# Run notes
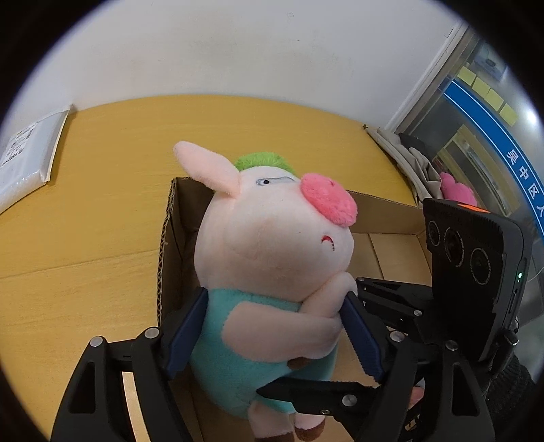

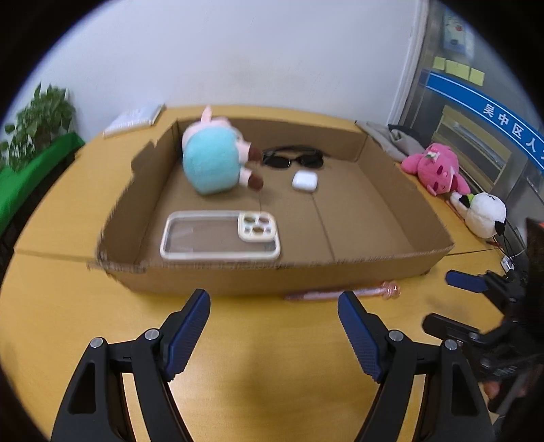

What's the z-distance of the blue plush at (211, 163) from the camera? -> About 0.271 m.
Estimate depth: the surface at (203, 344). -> About 0.186 m.
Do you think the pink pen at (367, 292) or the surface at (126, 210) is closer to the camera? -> The surface at (126, 210).
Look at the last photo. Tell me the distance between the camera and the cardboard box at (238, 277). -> About 0.176 m.
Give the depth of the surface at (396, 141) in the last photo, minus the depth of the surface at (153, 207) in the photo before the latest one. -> 0.376 m.
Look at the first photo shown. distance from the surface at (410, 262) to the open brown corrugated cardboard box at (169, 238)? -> About 0.368 m.
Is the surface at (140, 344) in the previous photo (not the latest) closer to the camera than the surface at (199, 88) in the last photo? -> Yes.
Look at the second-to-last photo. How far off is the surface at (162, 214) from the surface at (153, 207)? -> About 0.017 m.
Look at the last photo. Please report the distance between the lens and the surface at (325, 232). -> About 0.309 m.
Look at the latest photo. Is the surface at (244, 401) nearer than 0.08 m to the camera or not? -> No.
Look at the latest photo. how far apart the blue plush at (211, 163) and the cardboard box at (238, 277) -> About 0.175 m.
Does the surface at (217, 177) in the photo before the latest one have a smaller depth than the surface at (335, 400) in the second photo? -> Yes.
